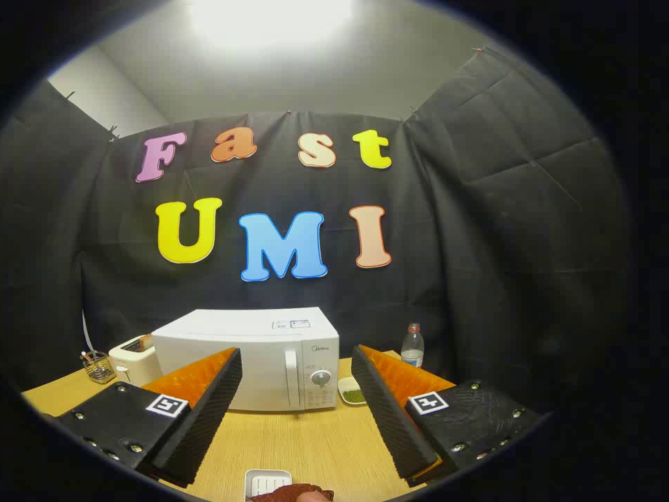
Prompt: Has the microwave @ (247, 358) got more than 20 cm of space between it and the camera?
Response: Yep.

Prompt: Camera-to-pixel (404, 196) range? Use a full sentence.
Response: From where the picture was taken, pixel (404, 196) is about 97.6 cm away.

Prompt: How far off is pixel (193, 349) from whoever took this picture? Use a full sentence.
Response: Looking through the camera, pixel (193, 349) is about 34.7 cm away.

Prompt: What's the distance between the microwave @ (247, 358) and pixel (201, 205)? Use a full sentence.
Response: Pixel (201, 205) lies at a distance from the microwave @ (247, 358) of about 76.4 cm.

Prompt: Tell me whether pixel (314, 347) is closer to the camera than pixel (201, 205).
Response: Yep.

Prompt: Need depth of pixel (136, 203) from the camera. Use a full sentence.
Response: Pixel (136, 203) has a depth from the camera of 73.5 cm.

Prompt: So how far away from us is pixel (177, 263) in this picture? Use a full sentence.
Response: From where the picture was taken, pixel (177, 263) is about 76.6 cm away.

